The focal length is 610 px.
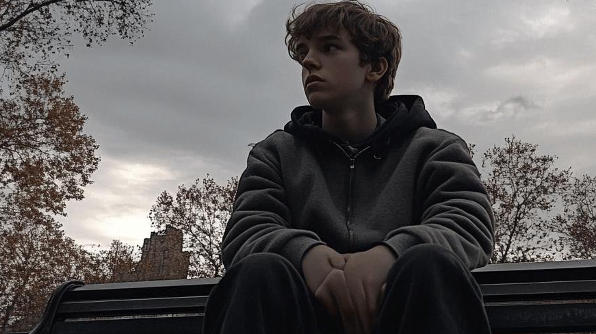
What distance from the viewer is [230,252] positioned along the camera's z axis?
1.76 metres

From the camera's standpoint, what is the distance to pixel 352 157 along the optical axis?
202 centimetres

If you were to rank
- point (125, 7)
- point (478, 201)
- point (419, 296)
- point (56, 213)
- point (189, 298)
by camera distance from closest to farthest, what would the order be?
point (419, 296), point (478, 201), point (189, 298), point (125, 7), point (56, 213)

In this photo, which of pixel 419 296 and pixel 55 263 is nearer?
pixel 419 296

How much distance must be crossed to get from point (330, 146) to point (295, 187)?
0.20m

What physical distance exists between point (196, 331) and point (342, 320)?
1.29m

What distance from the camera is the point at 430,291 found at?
123cm

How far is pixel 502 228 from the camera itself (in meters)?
20.3

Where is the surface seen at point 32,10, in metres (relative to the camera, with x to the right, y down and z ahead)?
(-6.11, -3.62, 14.37)

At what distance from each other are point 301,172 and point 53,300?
1521 mm

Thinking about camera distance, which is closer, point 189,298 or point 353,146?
point 353,146

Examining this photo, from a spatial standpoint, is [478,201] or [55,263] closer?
[478,201]

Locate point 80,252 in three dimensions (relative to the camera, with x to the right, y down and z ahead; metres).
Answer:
(-7.98, 3.13, 23.10)

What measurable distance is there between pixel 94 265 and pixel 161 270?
4695 mm

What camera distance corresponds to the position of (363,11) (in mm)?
2065

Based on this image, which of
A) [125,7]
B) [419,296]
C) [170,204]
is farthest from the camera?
[170,204]

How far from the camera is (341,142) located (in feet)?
6.66

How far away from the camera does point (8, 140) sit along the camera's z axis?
16.1 metres

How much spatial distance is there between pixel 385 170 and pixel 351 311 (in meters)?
0.70

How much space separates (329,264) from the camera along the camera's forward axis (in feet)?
4.78

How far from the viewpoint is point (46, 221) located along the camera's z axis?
16.9 meters

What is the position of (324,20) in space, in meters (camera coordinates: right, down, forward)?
(0.09, -0.48, 1.99)

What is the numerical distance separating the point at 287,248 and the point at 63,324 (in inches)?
66.5
